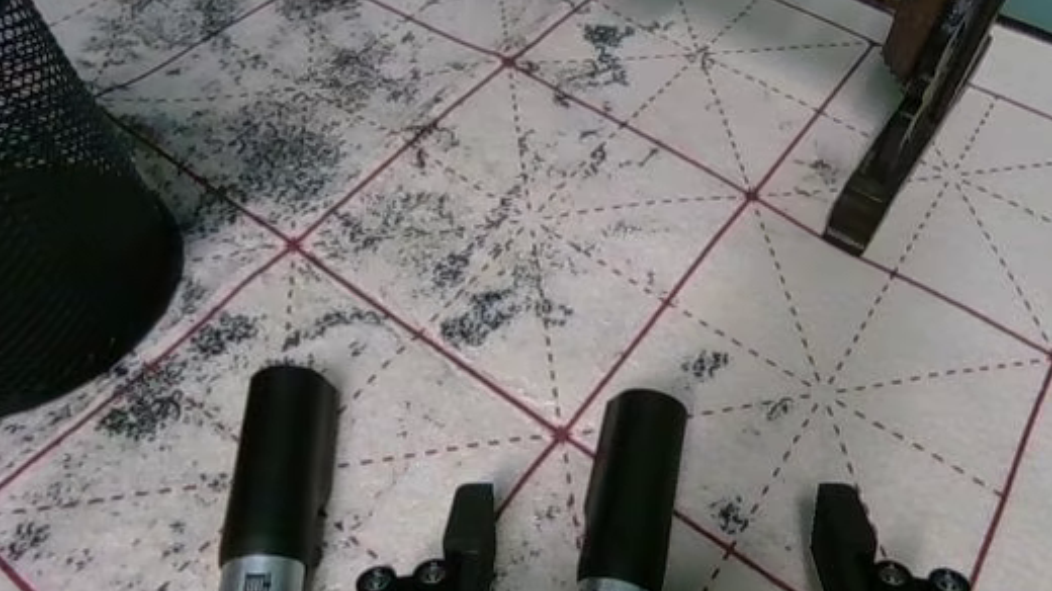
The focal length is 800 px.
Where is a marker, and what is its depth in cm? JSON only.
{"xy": [280, 494], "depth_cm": 17.3}
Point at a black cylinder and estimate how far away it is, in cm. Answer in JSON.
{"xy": [77, 245], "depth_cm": 18.6}
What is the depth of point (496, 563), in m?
0.183
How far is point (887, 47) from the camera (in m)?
0.239
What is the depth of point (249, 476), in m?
0.175
